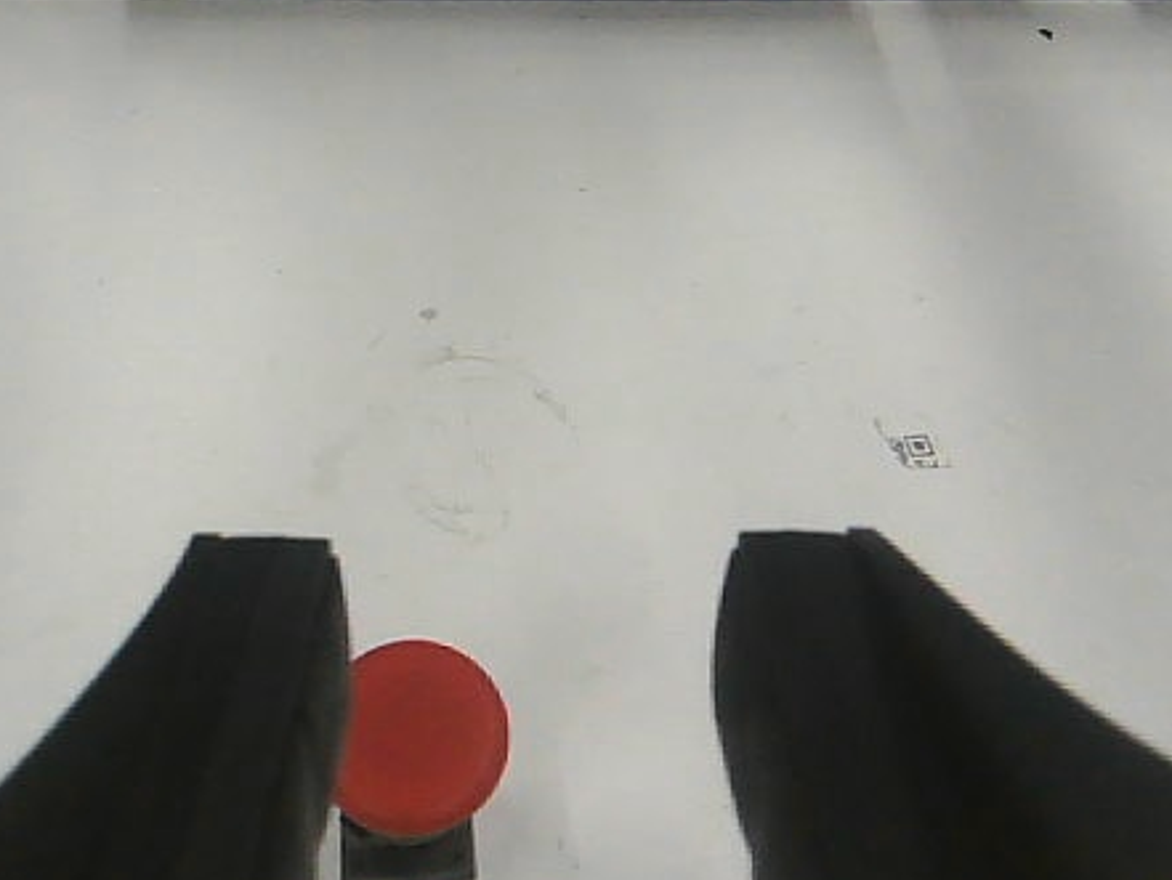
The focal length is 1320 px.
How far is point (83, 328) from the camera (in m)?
0.42
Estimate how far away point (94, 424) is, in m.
0.40
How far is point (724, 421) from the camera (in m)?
0.41
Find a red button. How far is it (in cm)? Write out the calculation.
Position in the image: (426, 724)
Edge pixels: (414, 836), (438, 644)
Apparent span = √((438 - 414)² + (836 - 644)²) = 193 px
True span ≈ 3.8 cm
Distance from the camera = focal length × true span / apparent span = 1320 × 3.8 / 193 = 26.0 cm
